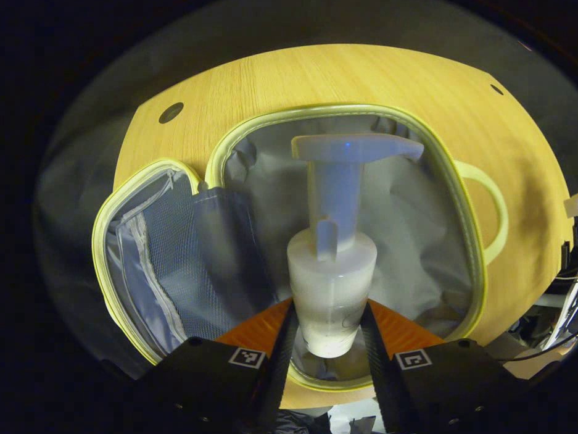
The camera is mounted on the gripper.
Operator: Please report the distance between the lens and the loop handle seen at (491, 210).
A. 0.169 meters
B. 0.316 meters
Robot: A
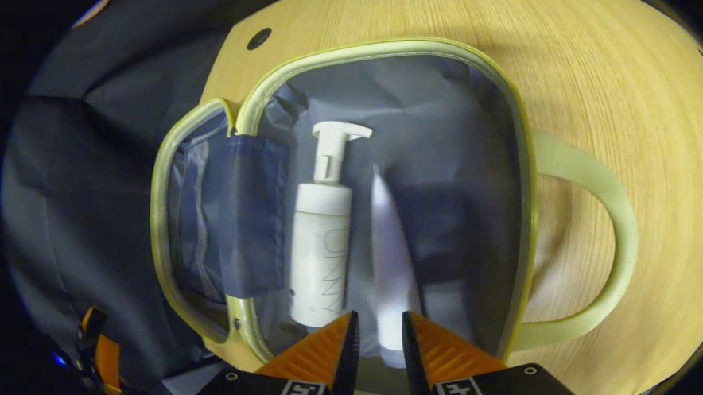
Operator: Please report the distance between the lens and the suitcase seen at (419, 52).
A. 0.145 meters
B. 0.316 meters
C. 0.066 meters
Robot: A
